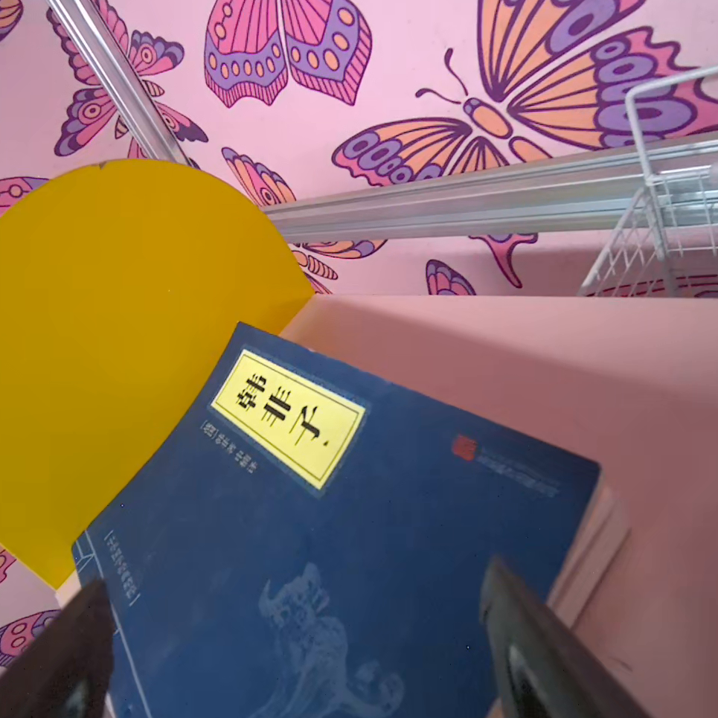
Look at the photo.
**What is the forward (approach-axis) distance from the jaw tips to the navy book?**
5.0 cm

**Check whether the end effector's approach axis comes within 2 cm of the navy book. Yes or no?**
no

